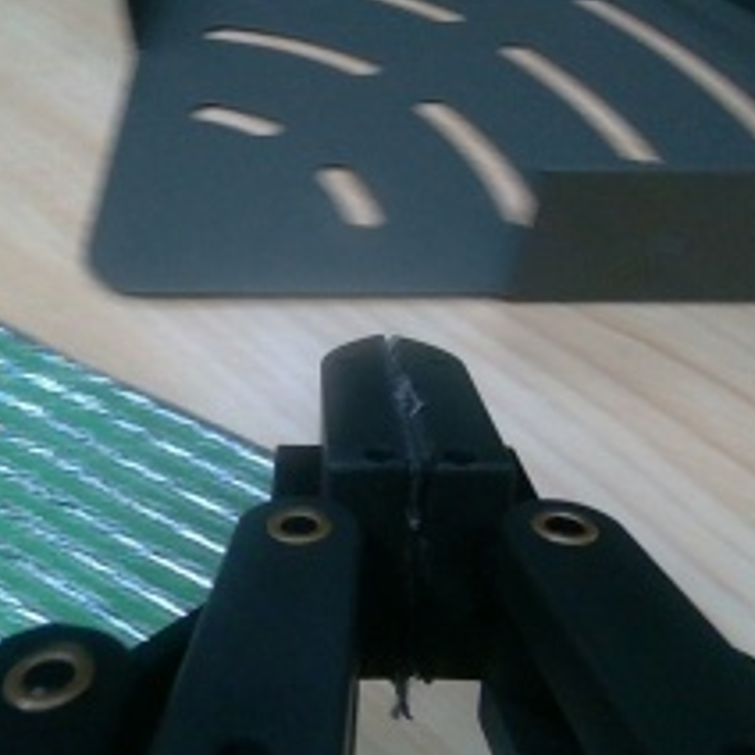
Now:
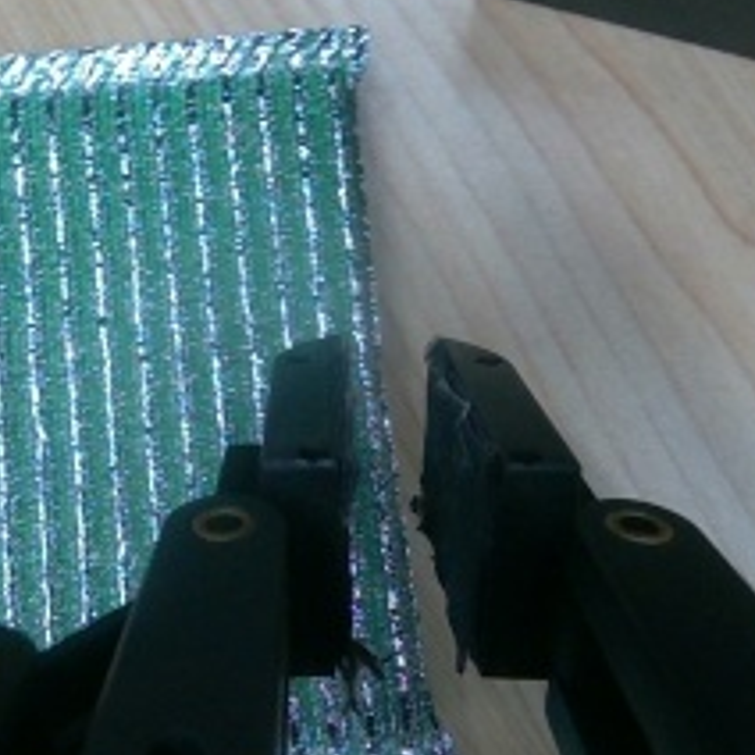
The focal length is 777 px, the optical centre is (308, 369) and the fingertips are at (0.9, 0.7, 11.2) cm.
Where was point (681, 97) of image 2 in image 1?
[703, 344]
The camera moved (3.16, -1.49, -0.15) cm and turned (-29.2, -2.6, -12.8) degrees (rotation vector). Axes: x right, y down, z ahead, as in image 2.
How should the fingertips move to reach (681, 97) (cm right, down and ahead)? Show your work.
Same point in image 1: (703, 344)
Lens distortion: small
Without the rotation = (703, 344) rotated by (29.2, 2.6, 12.8) degrees = (849, 16)
Shift in x = 849 - 681 = 168 px
Pixels from centre = 849 - 308 = 541 px
Depth = (focal length * move right - pixels from centre * move ahead) / shift = (777 * 3.16 - 541 * (-0.15)) / 168 = (2455.32 - (-81.15)) / 168 = 2536.47 / 168 = 15.1 cm
Right of the camera = (x - centre x) * depth / focal length = (681 - 308) * 15.1 / 777 = 7.2 cm
Down from the camera = (y - centre y) * depth / focal length = (97 - 369) * 15.1 / 777 = -5.3 cm
Offset = (right, down, depth) - fingertips = (7.2, -5.3, 15.1) - (0.9, 0.7, 11.2) = (6.3, -6.0, 3.9) cm
Between the fingers? no
